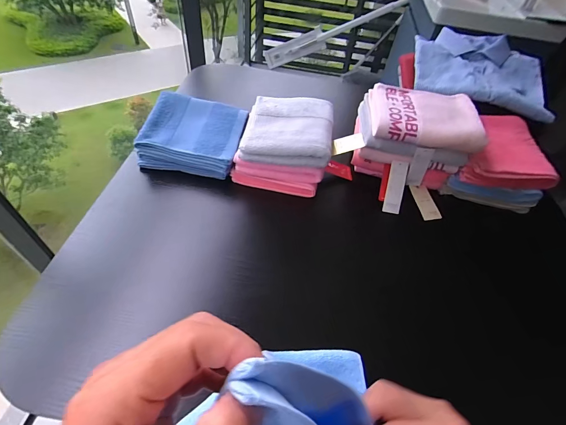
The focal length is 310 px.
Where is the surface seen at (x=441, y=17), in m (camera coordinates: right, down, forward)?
(0.571, -0.701, 1.118)

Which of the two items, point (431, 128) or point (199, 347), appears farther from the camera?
point (431, 128)

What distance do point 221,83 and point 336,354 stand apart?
1.365 meters

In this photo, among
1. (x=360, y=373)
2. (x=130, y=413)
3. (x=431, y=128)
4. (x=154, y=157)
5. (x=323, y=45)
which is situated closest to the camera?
(x=130, y=413)

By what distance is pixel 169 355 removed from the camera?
13.4 cm

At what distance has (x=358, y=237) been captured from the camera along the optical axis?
70.5 centimetres

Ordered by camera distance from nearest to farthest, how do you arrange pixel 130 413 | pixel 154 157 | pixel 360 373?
pixel 130 413 → pixel 360 373 → pixel 154 157

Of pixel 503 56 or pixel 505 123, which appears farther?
pixel 503 56

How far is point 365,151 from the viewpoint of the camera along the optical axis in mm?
598

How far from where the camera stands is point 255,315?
34.54 inches

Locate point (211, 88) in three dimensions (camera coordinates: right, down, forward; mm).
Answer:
(-319, -552, 1384)

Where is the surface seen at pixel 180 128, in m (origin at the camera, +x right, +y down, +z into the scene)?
(-0.202, -0.165, 0.609)

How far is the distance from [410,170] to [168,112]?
1.601 ft

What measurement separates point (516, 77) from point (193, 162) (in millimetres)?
744

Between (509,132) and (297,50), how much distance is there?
1.740 m

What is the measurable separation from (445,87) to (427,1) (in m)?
0.888

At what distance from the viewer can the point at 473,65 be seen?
0.698m

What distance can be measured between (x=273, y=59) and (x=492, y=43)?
1624mm

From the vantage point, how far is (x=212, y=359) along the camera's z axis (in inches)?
5.64

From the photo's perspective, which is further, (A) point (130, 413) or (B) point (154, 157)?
(B) point (154, 157)

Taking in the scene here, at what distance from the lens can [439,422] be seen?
0.240m

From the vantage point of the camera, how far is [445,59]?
28.35 inches

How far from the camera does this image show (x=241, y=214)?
82.4 cm
